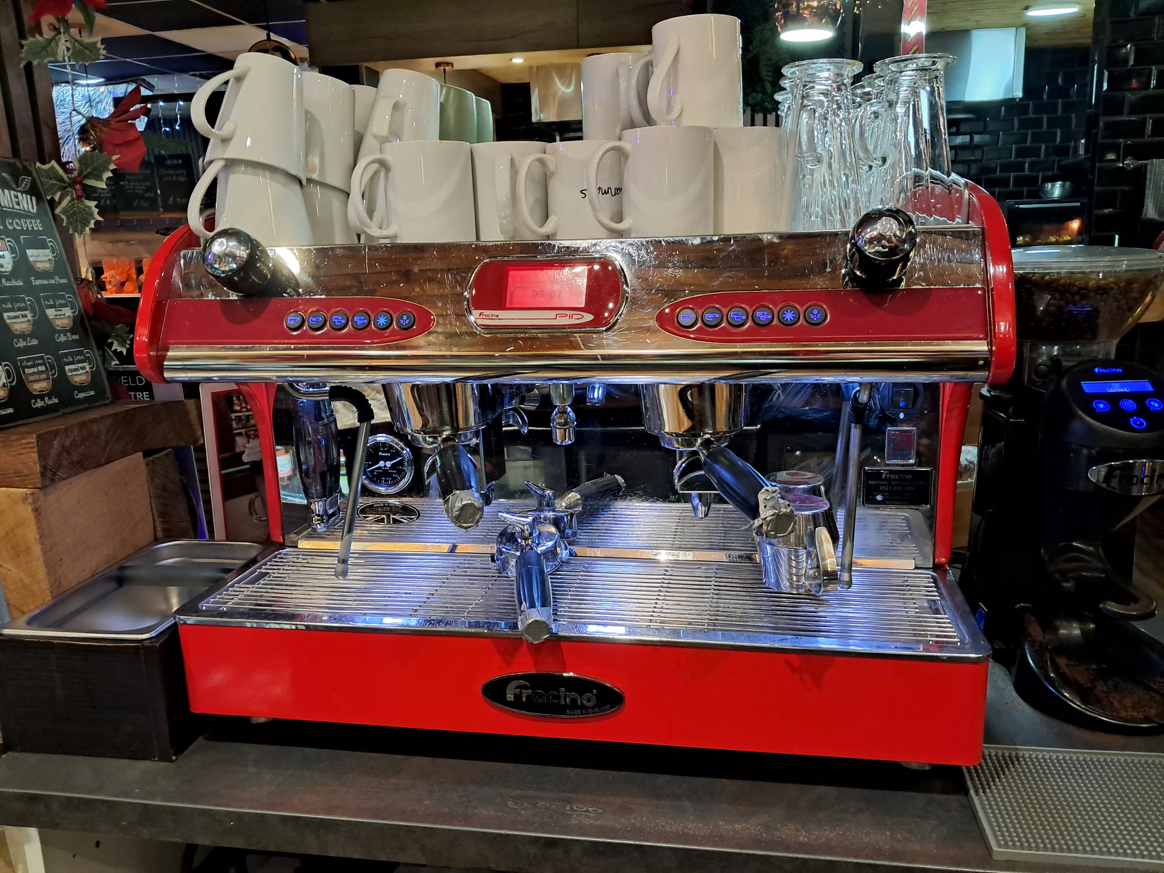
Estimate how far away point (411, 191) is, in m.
0.816
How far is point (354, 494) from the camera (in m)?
0.863
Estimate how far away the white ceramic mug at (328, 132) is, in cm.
94.3
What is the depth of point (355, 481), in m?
0.863
